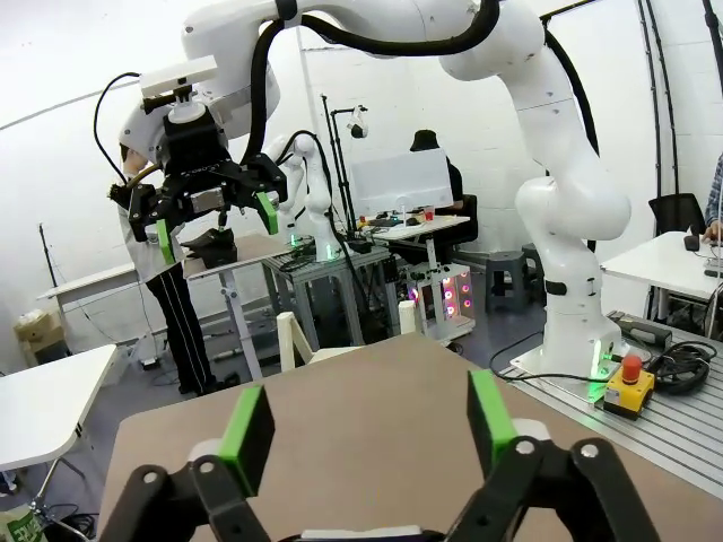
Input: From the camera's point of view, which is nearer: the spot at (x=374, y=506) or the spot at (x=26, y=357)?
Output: spot at (x=374, y=506)
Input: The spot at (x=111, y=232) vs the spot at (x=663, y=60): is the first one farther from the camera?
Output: Yep
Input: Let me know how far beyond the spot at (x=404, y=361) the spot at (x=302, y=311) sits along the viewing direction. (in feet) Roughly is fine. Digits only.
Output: 5
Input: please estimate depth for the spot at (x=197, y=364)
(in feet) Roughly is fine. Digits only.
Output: 8
